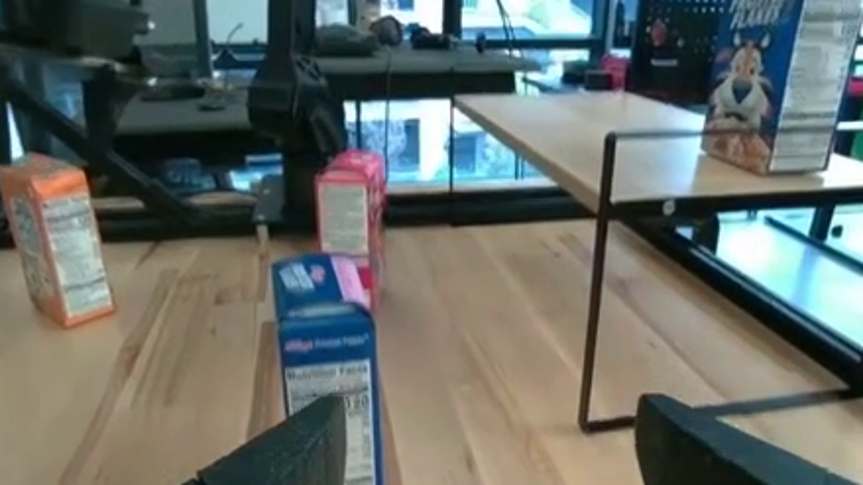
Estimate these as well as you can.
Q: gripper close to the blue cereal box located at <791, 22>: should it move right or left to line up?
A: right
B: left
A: A
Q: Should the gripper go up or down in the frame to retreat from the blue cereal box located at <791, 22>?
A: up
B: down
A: B
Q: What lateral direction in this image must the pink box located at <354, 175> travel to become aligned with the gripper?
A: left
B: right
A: B
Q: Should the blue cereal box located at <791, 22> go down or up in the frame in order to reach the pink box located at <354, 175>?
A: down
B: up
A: A
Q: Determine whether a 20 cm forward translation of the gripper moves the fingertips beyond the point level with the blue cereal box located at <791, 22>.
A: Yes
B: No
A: B
